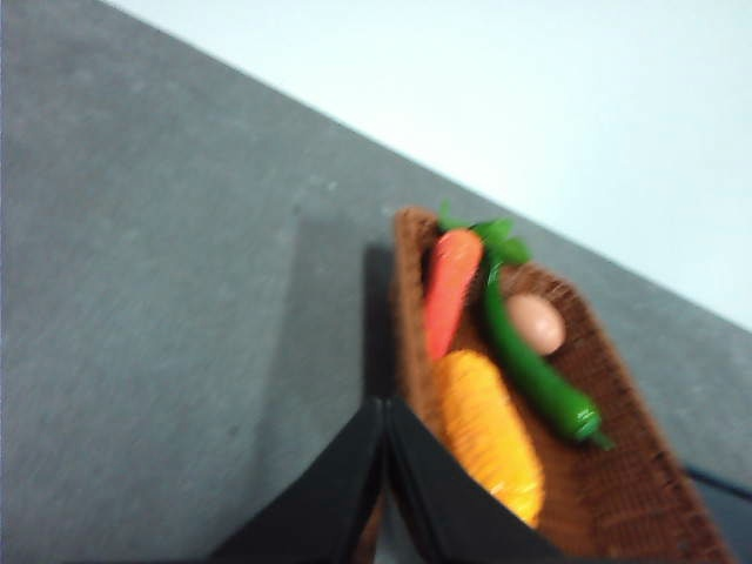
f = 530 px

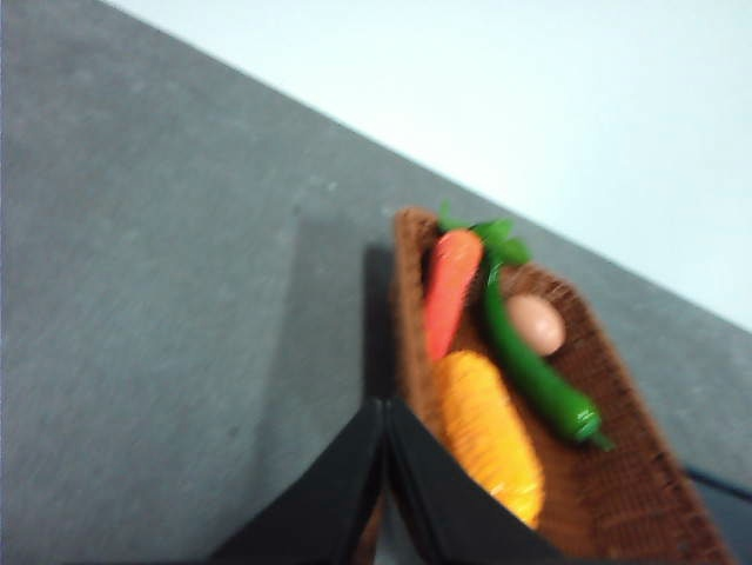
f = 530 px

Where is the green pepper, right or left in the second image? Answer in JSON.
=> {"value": "right"}
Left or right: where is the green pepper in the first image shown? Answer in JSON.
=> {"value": "right"}
